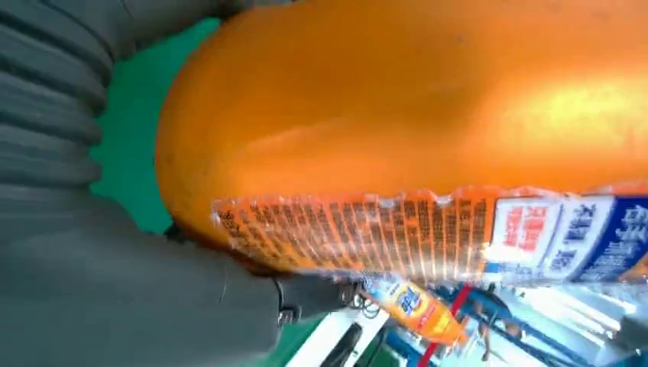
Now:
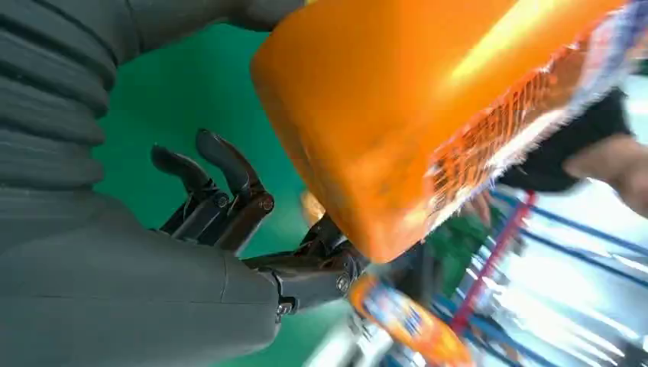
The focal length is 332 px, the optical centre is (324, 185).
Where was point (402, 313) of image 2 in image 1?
[400, 292]
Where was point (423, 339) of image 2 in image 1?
[419, 317]
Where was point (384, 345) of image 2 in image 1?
[384, 321]
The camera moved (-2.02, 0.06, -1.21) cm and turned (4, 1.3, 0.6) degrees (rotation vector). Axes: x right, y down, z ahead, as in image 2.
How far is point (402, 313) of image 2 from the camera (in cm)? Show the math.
Same point in image 1: (400, 292)
Lens distortion: small
Without the rotation = (400, 292) rotated by (-4, -1.3, -0.6) degrees = (395, 317)
Shift in x = 395 - 402 = -7 px, too small to triangulate
Depth ≈ 72.0 cm
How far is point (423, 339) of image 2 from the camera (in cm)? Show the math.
Same point in image 1: (419, 317)
Lens distortion: small
Without the rotation = (419, 317) rotated by (-4, -1.3, -0.6) degrees = (415, 343)
Shift in x = 415 - 423 = -8 px, too small to triangulate
Depth ≈ 68.1 cm
